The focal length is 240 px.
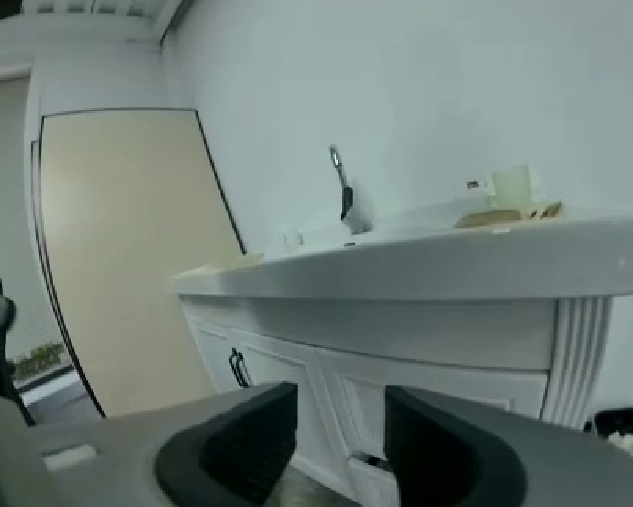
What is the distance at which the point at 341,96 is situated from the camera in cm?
69.5

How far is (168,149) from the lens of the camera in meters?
1.151

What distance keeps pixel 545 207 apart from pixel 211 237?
1270 mm

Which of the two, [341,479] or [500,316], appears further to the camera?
[341,479]

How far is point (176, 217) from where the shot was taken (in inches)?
42.92

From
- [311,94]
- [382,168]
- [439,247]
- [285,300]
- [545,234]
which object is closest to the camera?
[545,234]

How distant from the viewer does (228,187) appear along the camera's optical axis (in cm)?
124.3

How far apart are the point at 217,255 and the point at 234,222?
0.215 meters

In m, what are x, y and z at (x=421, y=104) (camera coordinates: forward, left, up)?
(0.548, -0.276, 0.409)

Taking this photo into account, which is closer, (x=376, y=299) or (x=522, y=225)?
(x=522, y=225)

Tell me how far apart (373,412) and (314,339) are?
138 millimetres

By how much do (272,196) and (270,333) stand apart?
2.392ft

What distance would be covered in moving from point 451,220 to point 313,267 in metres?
0.413

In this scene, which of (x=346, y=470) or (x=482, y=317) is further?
(x=346, y=470)

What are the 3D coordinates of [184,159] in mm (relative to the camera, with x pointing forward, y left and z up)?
(1197, 734, 523)

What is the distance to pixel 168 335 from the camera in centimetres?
90.7

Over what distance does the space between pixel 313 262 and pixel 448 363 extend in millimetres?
176

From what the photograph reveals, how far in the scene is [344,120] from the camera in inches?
27.98

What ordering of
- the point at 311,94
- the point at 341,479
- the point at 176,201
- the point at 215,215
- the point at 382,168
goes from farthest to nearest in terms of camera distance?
the point at 215,215 → the point at 176,201 → the point at 311,94 → the point at 382,168 → the point at 341,479

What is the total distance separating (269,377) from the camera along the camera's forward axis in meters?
0.474

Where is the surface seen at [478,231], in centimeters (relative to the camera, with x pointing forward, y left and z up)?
(13.6, -10.6, 1.6)

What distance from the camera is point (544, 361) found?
0.472ft

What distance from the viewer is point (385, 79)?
591 mm
